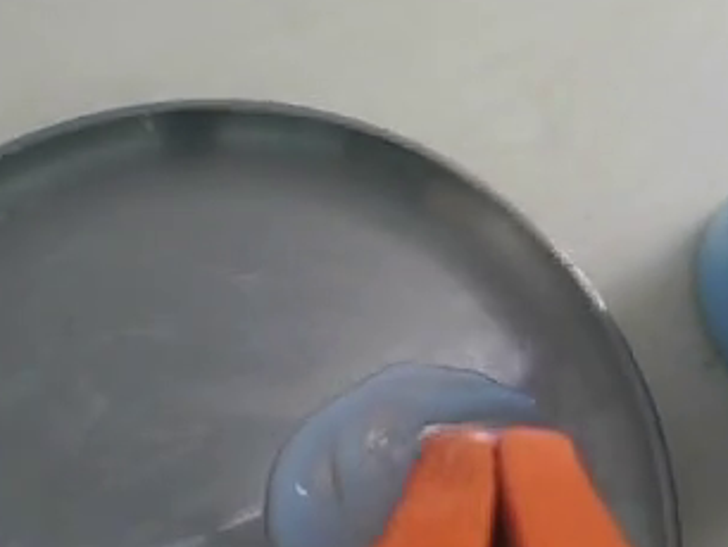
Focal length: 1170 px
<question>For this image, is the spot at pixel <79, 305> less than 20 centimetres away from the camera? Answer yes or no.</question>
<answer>no</answer>
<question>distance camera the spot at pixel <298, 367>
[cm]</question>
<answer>35.3 centimetres</answer>
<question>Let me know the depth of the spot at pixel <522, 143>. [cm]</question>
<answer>38.3 centimetres</answer>
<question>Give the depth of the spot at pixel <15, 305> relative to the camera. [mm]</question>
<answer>356 millimetres</answer>
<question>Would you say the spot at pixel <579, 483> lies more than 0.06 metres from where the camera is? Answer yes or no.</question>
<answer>yes</answer>
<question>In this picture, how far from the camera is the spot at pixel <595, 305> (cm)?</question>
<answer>34.5 centimetres</answer>
